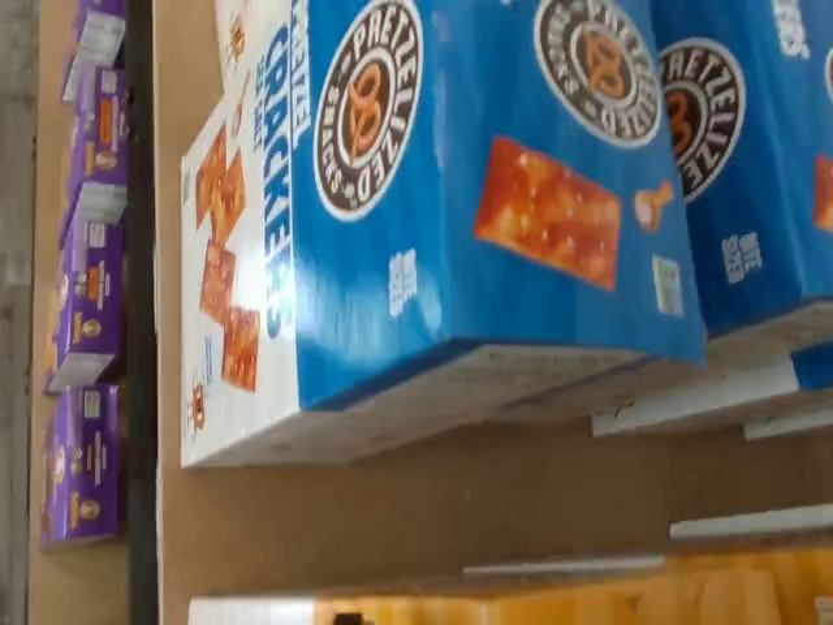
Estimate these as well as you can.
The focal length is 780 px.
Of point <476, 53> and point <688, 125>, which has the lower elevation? point <688, 125>
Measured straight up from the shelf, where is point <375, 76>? 18.3 cm
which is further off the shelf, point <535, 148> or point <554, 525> point <535, 148>
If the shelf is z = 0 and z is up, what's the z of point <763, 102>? 20.8 cm
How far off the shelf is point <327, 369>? 15.3 cm
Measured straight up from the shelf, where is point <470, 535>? 0.0 cm
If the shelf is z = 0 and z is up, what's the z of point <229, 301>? 7.5 cm
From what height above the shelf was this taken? 33.3 cm
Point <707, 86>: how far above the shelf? 19.1 cm
